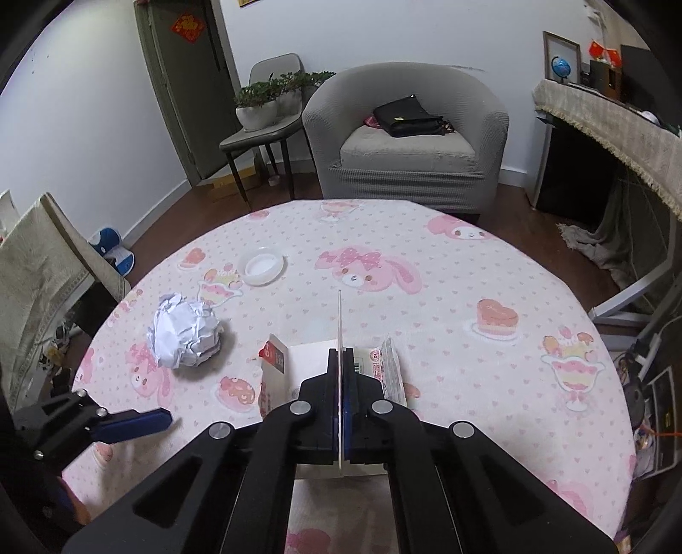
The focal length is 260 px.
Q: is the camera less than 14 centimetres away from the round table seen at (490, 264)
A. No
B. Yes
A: A
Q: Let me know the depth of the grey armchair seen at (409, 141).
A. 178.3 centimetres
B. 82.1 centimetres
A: B
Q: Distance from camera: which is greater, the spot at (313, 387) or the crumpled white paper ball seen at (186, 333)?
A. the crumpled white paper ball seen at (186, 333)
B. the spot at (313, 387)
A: A
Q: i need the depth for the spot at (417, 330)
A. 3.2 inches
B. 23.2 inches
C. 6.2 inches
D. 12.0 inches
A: C
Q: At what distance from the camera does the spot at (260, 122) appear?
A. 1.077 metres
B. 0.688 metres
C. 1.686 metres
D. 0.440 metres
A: A
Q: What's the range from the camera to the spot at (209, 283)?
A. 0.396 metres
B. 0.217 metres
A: B
